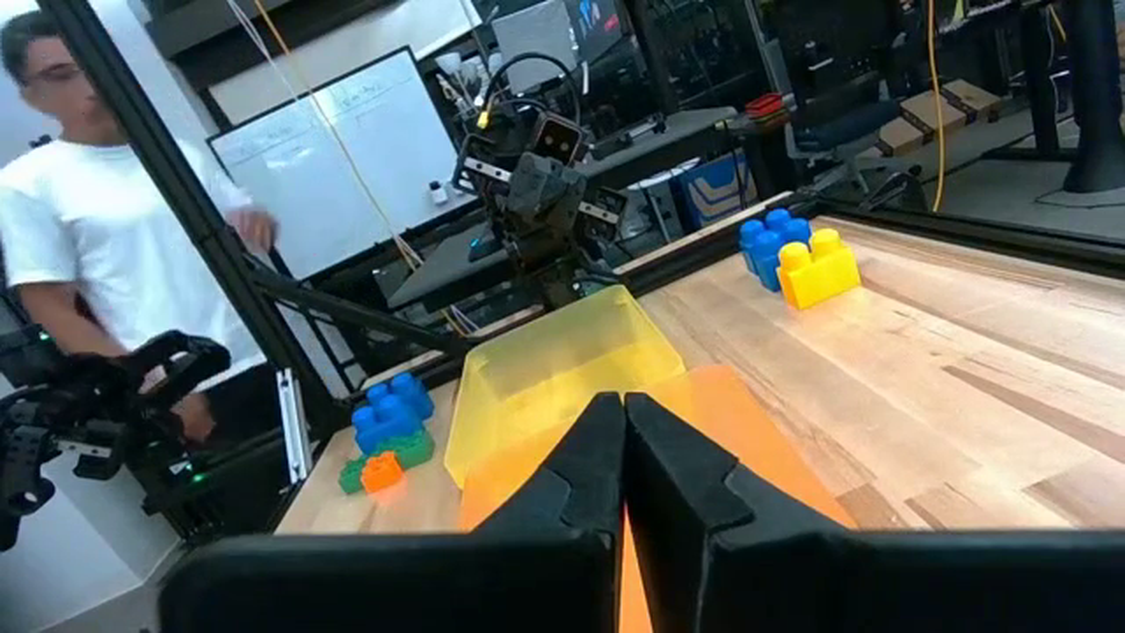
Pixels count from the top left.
What's farther from the viewpoint: the yellow tray at (x=587, y=350) or the yellow block at (x=818, y=275)?
the yellow tray
Would the yellow block at (x=818, y=275) go between two walls 3.7 inches apart? True or false?
true
Say the depth of the tiny blue block at (x=408, y=387). A rough figure will do.
roughly 27 inches
